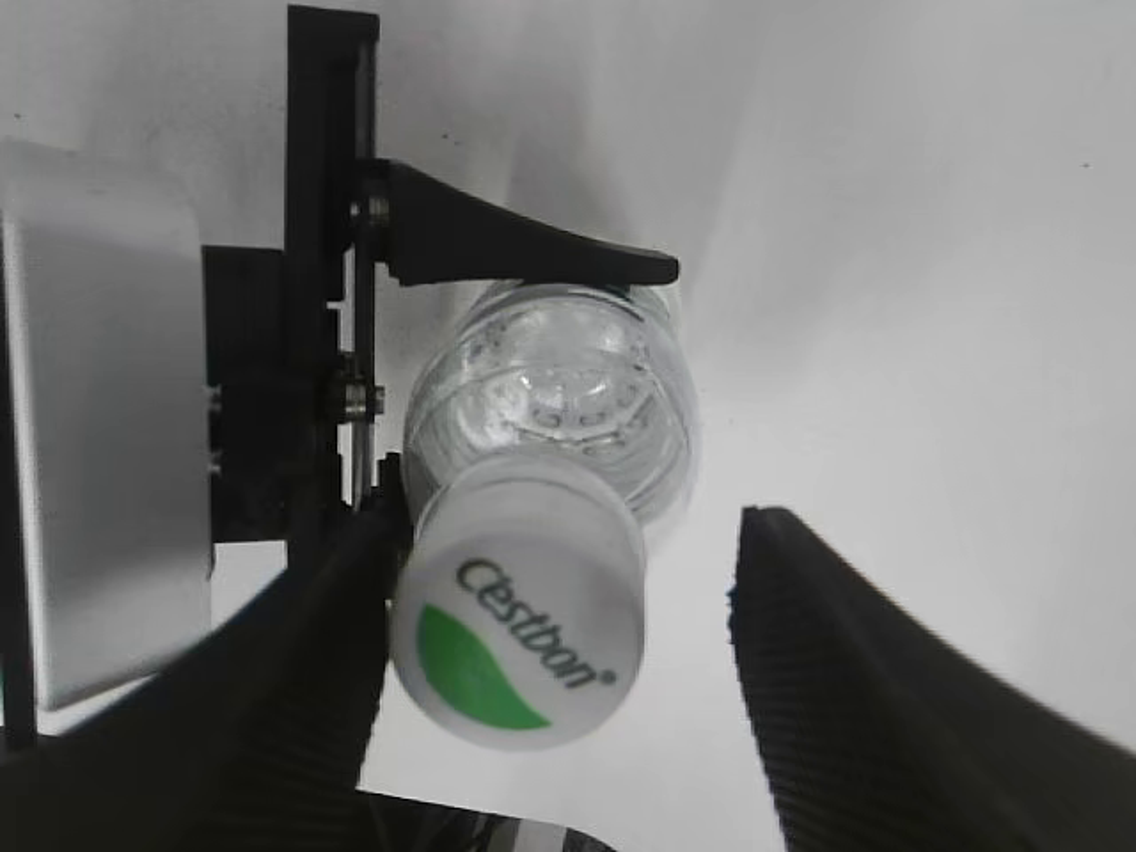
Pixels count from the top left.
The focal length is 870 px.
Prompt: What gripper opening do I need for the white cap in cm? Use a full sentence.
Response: The real-world width of the white cap is close to 3.0 cm.

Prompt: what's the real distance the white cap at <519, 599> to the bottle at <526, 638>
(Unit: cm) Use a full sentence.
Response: The white cap at <519, 599> and the bottle at <526, 638> sit about 0.5 cm from each other.

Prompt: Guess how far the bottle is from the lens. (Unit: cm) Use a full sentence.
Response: Looking through the camera, the bottle is about 10.4 cm away.

